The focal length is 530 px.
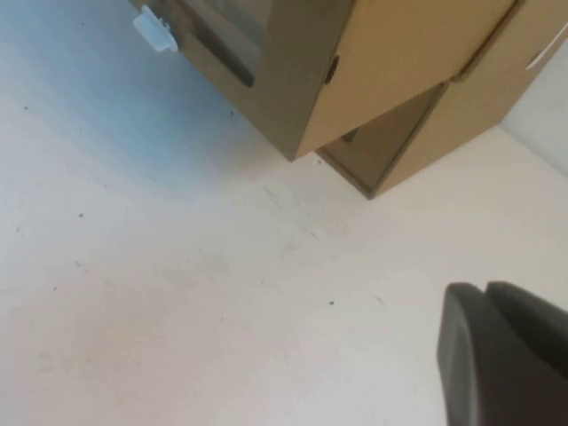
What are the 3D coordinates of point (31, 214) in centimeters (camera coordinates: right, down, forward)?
(-17.3, -0.3, 38.2)

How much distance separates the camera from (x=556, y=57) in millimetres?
672

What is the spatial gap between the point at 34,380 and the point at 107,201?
151 millimetres

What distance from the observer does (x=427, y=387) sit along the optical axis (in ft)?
1.298

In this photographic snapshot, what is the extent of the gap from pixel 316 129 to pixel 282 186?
183mm

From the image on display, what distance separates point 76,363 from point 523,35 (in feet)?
1.398

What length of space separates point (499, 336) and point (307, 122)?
0.749ft

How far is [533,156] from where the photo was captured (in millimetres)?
728

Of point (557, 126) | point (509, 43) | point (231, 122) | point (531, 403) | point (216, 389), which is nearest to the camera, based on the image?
point (531, 403)

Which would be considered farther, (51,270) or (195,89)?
(195,89)

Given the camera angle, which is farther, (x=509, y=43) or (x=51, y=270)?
(x=509, y=43)

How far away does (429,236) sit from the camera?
0.525 m

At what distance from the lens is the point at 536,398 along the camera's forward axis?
71 millimetres

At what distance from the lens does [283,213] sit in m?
0.474

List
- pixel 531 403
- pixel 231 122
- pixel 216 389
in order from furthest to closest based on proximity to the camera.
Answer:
1. pixel 231 122
2. pixel 216 389
3. pixel 531 403

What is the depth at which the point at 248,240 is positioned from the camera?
1.431ft

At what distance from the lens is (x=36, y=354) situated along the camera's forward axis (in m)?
0.314

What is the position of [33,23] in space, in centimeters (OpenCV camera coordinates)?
(-24.4, -19.7, 54.2)

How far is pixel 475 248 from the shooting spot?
21.13 inches

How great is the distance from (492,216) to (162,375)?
0.411m

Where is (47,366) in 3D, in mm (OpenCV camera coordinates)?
(-132, 85, 312)

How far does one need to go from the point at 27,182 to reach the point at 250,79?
0.192m

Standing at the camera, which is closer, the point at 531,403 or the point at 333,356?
the point at 531,403
